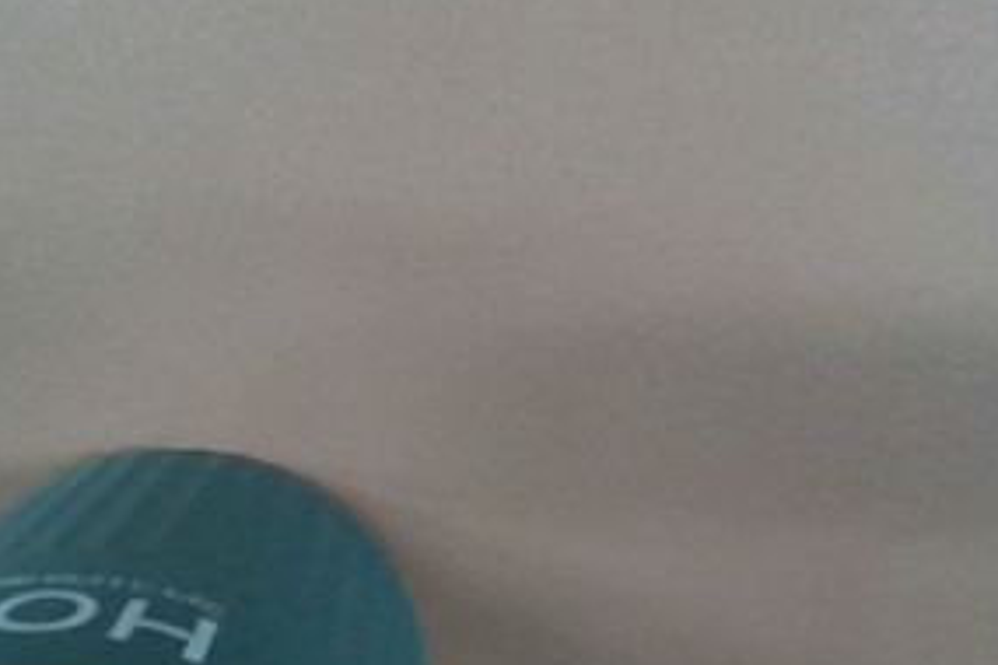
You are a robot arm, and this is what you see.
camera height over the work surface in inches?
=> The camera is at 8.0 in.
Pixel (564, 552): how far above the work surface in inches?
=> Its height is 0.0 in.
